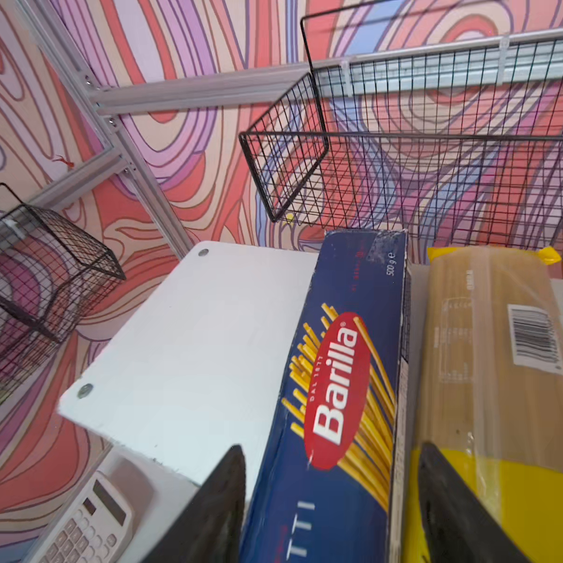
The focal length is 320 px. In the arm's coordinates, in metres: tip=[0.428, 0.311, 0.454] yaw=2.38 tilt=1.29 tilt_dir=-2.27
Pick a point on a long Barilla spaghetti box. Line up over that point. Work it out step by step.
Long Barilla spaghetti box: pixel (347, 390)
Spot straight below the gripper: (349, 510)
Offset right in the image ≈ 0.001 m
Offset up in the image ≈ 0.049 m
Image right, in the arm's axes = (cos(yaw), sin(yaw)) = (cos(2.38), sin(2.38)) = (-0.724, 0.690)
Image up, in the arm's axes = (-sin(yaw), cos(yaw)) = (-0.690, -0.724)
Move = offset right * image right + offset up * image up = 0.001 * (-0.724, 0.690) + 0.049 * (-0.690, -0.724) = (-0.035, -0.035) m
New position = tip + move = (0.428, 0.311) + (-0.035, -0.035) = (0.393, 0.276) m
Distance to move = sqrt((-0.035)^2 + (-0.035)^2) = 0.049 m
Lined up before the move (within 0.02 m)? 0.049 >= 0.02, so no
